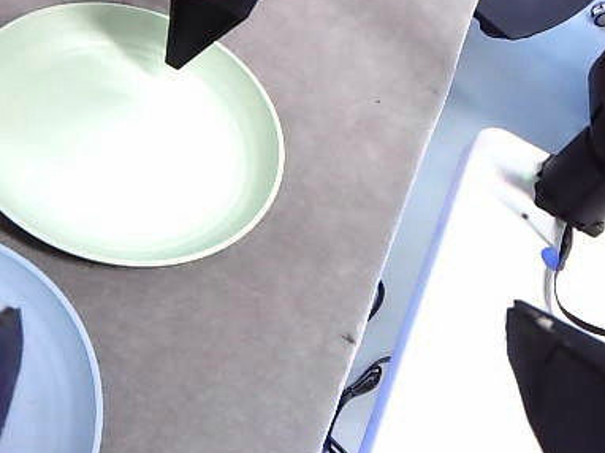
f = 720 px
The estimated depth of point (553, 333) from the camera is 12 centimetres.
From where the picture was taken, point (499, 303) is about 50 centimetres away.
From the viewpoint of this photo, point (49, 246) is 40 centimetres away.
